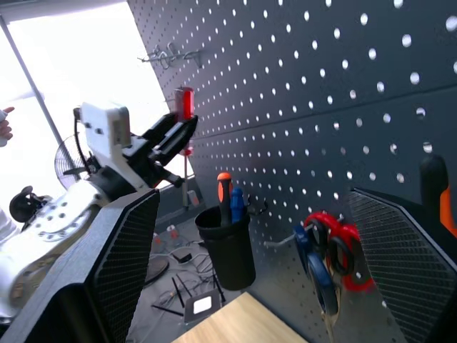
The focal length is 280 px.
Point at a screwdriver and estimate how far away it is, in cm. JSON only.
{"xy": [224, 179], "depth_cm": 41.7}
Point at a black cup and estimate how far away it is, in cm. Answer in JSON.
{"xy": [227, 242], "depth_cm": 39.7}
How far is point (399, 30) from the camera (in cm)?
17.2
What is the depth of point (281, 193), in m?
0.359
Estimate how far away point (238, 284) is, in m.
0.415
